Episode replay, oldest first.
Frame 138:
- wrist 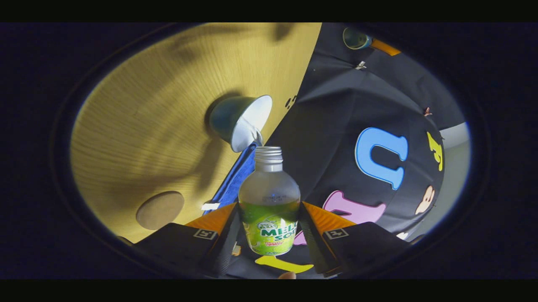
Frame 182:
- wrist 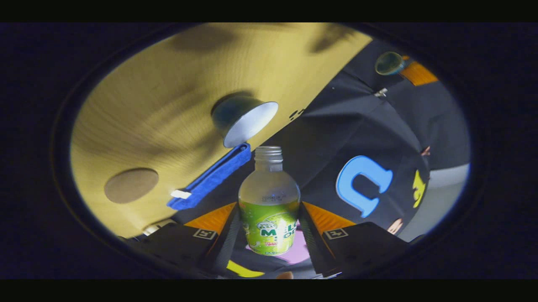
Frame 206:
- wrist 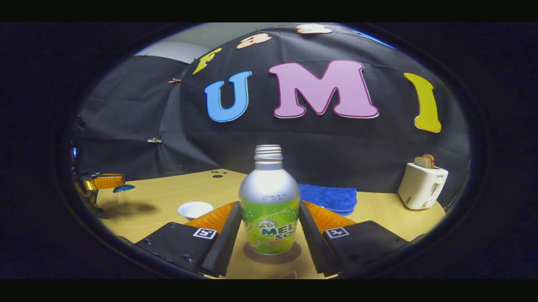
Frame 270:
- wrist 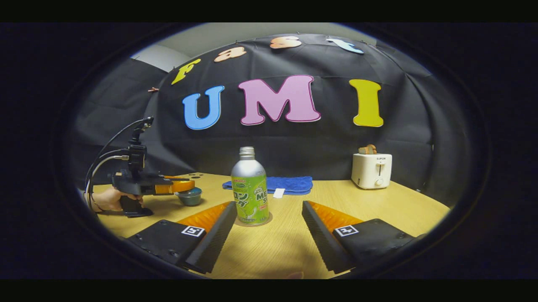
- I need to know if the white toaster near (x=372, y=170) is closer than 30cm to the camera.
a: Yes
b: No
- b
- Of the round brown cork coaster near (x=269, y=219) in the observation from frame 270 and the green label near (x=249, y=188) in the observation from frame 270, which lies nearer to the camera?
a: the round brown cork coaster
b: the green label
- b
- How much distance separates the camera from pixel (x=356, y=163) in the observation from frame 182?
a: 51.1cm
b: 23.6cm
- a
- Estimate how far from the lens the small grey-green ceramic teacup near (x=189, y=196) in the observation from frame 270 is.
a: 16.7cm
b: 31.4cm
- b
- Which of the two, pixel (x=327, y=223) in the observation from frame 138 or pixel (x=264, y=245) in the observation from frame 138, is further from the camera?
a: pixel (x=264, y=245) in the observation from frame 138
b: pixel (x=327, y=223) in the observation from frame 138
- a
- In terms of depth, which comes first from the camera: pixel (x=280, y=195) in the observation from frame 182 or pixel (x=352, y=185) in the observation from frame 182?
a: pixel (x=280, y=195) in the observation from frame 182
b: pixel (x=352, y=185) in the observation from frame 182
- a
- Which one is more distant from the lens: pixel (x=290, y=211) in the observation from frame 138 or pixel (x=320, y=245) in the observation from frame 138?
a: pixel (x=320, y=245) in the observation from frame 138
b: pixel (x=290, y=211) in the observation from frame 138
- b
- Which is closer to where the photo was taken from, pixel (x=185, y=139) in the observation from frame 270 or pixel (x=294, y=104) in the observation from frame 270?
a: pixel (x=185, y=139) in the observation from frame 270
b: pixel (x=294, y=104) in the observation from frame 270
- b
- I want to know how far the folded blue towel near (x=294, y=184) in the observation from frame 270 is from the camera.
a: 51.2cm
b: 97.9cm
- a
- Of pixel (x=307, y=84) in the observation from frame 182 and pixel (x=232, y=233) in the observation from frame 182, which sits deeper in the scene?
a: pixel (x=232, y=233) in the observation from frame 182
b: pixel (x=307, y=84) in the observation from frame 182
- b
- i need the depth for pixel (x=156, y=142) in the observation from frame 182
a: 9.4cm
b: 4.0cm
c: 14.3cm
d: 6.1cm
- a
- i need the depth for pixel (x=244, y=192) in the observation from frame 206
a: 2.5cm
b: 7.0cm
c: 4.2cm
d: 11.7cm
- d
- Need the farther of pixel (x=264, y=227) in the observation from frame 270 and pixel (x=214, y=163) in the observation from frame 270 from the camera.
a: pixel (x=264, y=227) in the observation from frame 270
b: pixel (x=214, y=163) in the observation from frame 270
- b
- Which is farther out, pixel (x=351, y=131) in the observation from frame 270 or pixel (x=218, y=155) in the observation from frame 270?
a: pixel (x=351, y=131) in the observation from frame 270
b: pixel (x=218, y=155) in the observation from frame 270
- b
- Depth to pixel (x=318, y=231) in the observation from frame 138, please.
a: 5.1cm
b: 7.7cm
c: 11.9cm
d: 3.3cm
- b
